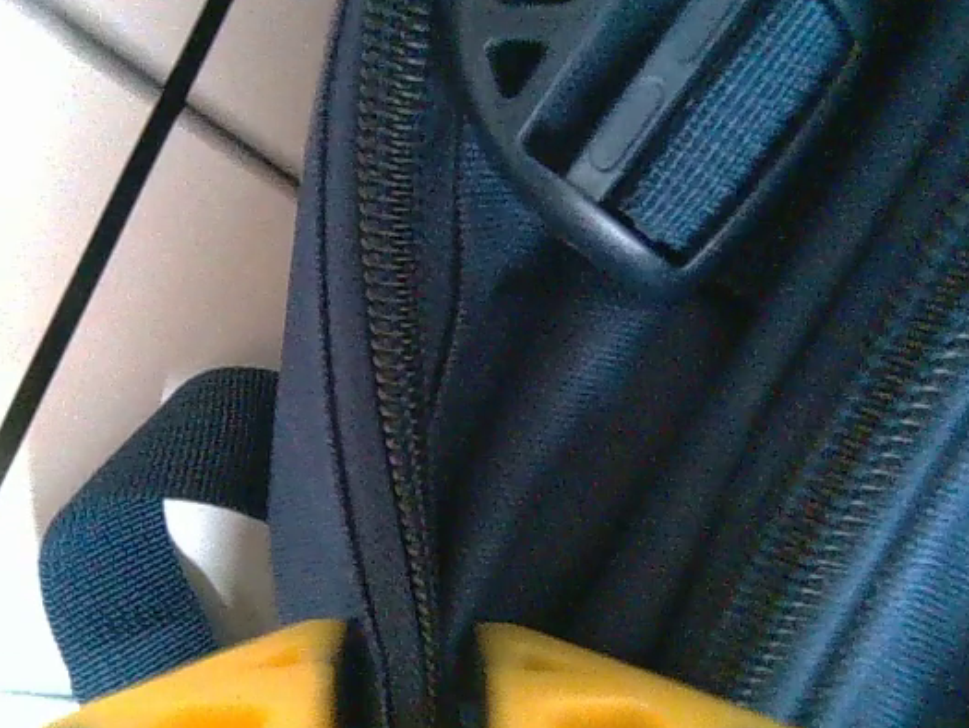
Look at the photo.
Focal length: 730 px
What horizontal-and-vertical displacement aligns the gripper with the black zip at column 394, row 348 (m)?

left: 0.002 metres; up: 0.039 metres

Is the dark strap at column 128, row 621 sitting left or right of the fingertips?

left

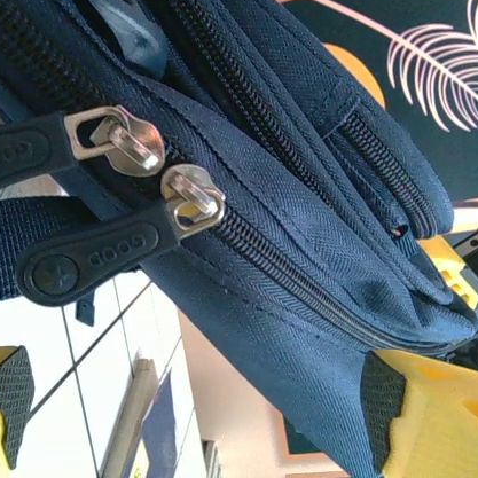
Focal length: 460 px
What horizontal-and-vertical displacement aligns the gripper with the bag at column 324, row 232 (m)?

right: 0.033 metres; up: 0.014 metres

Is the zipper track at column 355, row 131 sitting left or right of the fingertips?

right

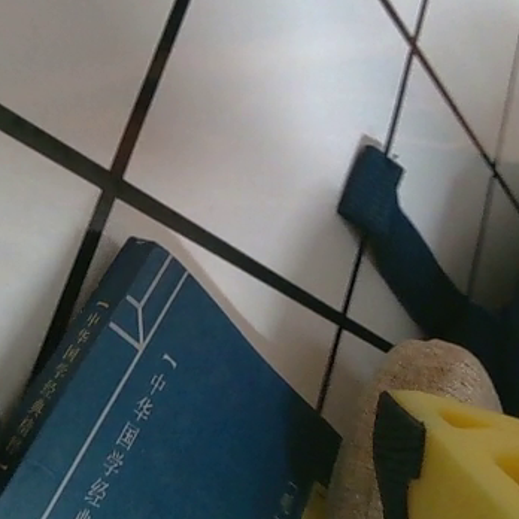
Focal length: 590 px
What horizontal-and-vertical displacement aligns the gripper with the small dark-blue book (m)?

left: 0.004 metres; down: 0.017 metres

